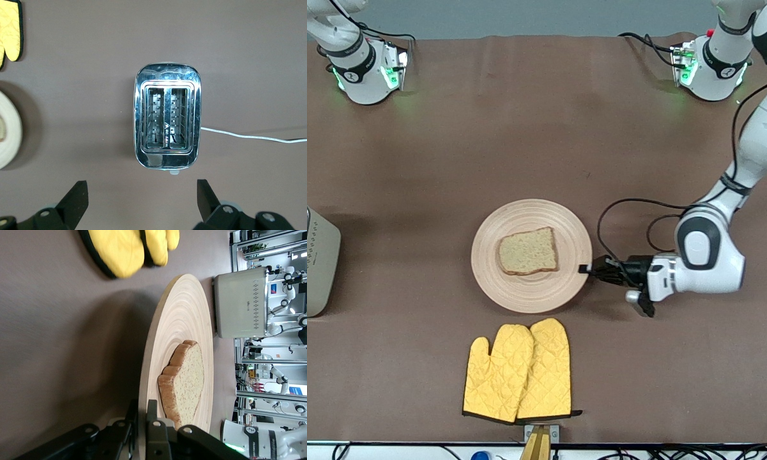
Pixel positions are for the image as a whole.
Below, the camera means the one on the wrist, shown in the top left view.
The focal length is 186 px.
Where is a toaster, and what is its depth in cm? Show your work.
Location: (167, 122)
Opposite edges: (167, 62), (167, 169)
Size in pixels = 169 - 62 = 107 px
Real size ≈ 24.5 cm
Distance = focal length * real size / size in pixels = 186 * 24.5 / 107 = 42.6 cm
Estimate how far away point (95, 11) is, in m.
0.567
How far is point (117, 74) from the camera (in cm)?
58.7
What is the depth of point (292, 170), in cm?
61.7
